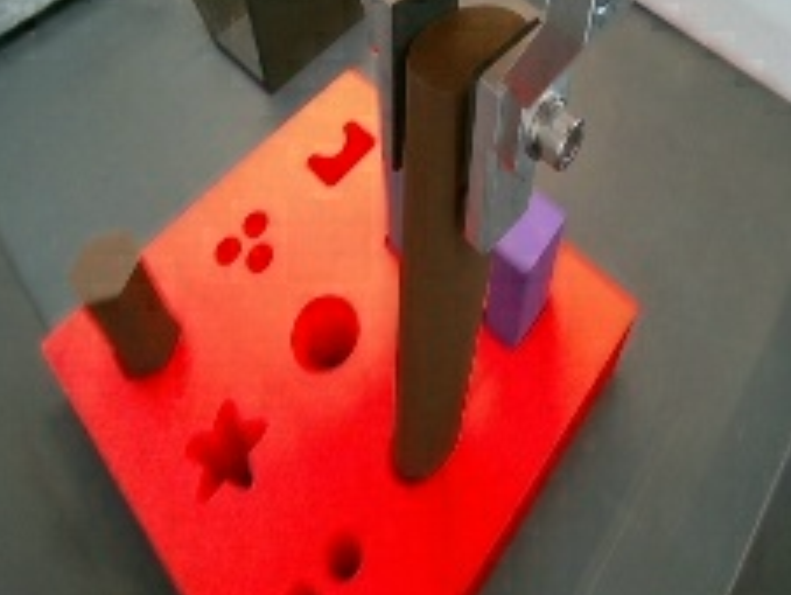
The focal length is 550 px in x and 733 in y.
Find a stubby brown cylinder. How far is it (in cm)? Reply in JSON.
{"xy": [442, 278], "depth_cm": 16.0}
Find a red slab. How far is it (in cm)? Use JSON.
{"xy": [327, 586], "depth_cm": 23.5}
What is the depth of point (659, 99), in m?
0.44
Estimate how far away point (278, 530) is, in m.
0.25
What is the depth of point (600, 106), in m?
0.44
